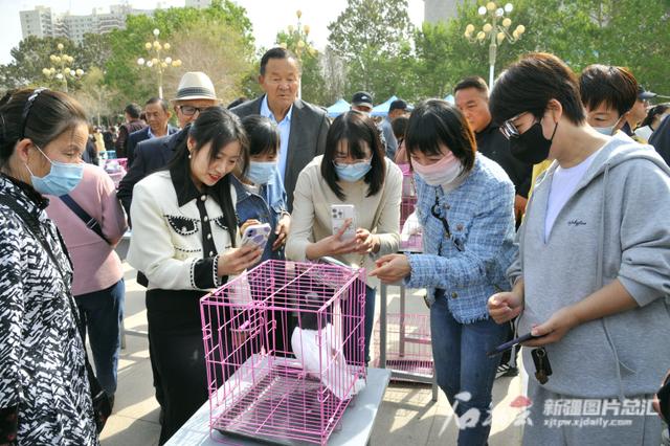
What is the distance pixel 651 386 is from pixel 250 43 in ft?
143

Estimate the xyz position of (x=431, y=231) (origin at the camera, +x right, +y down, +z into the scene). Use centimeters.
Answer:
(42, 4, 211)

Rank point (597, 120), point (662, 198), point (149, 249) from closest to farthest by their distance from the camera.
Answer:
1. point (662, 198)
2. point (149, 249)
3. point (597, 120)

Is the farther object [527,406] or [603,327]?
[527,406]

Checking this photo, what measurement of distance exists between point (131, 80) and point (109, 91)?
338cm

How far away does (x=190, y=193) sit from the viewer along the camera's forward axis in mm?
1971

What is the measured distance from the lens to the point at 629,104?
2.50 m

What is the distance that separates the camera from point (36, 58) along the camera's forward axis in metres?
54.6

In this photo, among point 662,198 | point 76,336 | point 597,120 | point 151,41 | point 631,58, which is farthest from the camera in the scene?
point 151,41

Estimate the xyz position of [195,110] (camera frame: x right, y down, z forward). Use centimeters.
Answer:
(-109, -87, 374)

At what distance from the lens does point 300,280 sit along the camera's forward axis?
72.9 inches

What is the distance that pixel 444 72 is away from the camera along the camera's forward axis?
99.9ft

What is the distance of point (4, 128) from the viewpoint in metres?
1.49

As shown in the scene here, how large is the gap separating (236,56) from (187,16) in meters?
9.83

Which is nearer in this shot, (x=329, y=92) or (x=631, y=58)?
(x=631, y=58)

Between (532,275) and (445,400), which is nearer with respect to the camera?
(532,275)

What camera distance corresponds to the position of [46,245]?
1490mm

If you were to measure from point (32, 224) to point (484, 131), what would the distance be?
2.78 metres

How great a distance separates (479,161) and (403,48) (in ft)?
122

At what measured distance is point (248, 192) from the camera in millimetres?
2334

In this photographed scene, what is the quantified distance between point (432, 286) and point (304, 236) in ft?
2.56

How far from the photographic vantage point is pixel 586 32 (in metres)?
21.0

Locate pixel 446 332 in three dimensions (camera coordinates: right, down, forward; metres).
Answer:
(0.49, 0.48, 2.11)
